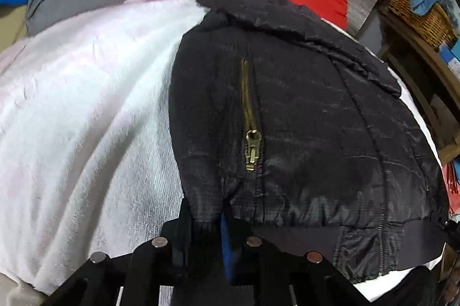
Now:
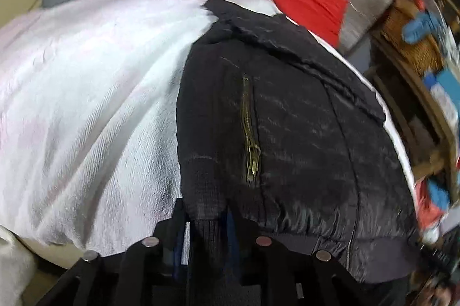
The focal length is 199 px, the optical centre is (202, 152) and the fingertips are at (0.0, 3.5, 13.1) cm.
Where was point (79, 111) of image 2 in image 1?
[60, 151]
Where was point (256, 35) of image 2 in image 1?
[252, 19]
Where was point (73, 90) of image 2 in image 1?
[52, 129]
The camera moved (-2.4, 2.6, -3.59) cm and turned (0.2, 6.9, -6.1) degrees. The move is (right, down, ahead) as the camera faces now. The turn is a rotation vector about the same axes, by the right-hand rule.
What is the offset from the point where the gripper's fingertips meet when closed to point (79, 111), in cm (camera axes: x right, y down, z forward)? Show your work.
Same point in image 1: (60, 151)
Lens distortion: too large to triangulate
Depth by eye ≈ 16.5 cm
Right of the camera ≈ -12.0 cm
Down from the camera ≈ -4.0 cm
Offset = (right, down, depth) − fingertips = (-12.0, -4.0, 16.5) − (0.0, 3.5, 13.1) = (-12.0, -7.5, 3.4) cm
Is that point where the fingertips would close? no
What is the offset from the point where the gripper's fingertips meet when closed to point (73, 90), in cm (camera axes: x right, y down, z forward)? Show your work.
Same point in image 1: (52, 129)
Lens distortion: too large to triangulate
Depth by eye ≈ 17.4 cm
Right of the camera ≈ -13.8 cm
Down from the camera ≈ -6.7 cm
Offset = (right, down, depth) − fingertips = (-13.8, -6.7, 17.4) − (0.0, 3.5, 13.1) = (-13.8, -10.2, 4.3) cm
Is that point where the fingertips would close? no
